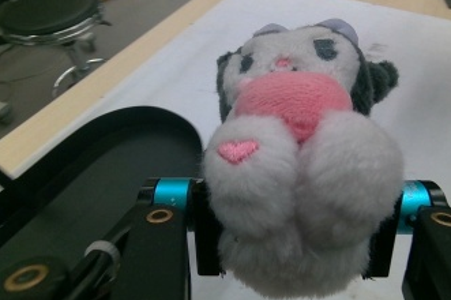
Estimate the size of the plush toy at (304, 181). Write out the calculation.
Actual span ~ 7.7 cm
Endpoints: (295, 30), (311, 296)
Span in pixels = sqrt((311 - 295)**2 + (296 - 30)**2) = 266 px
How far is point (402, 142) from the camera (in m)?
0.325
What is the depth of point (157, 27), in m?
0.526
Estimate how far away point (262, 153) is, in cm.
6.5
